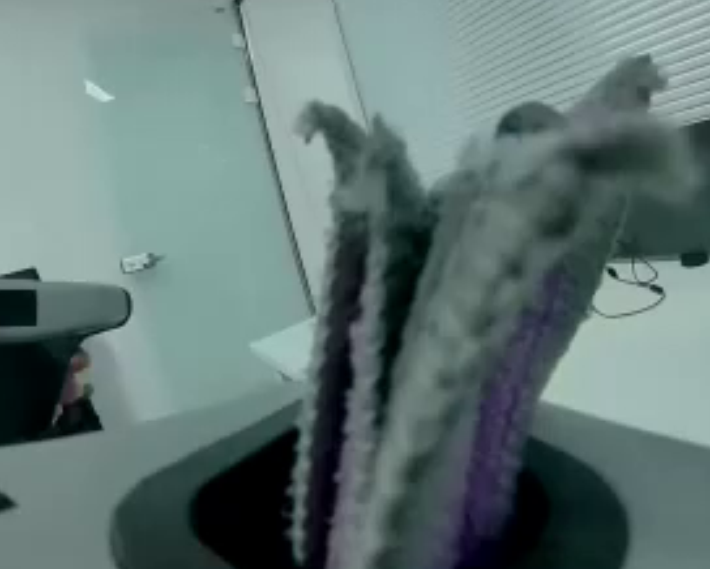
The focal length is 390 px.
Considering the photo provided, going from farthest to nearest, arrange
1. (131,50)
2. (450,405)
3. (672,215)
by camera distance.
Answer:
(131,50), (672,215), (450,405)

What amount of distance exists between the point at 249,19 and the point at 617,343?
233.2cm

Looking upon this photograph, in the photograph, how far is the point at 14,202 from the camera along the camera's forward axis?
5.259 feet

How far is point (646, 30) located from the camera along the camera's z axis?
0.54 m

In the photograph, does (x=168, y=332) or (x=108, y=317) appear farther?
(x=168, y=332)

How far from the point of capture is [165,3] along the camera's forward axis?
174.8 centimetres

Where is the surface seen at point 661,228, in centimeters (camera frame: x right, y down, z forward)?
(59.0, -8.0, 64.0)

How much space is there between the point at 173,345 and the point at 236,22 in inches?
72.34

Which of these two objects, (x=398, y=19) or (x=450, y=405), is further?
(x=398, y=19)

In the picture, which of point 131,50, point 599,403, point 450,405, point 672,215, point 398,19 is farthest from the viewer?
point 131,50

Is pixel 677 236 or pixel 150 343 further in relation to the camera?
pixel 150 343

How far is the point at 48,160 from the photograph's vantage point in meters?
1.65

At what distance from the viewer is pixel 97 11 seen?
5.306 ft

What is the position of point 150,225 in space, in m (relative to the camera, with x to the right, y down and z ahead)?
(-1.047, -0.263, 1.888)

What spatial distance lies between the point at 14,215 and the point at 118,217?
1.772 feet

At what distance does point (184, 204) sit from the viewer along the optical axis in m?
1.93

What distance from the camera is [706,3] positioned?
1.406 ft

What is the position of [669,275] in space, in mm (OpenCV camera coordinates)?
(565, 11, 605)

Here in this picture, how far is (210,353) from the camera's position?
207.1 cm

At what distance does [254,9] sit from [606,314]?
7.359 feet

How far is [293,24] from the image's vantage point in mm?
1696

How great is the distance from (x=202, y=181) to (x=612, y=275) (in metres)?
1.88

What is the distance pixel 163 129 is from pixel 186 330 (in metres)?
1.05
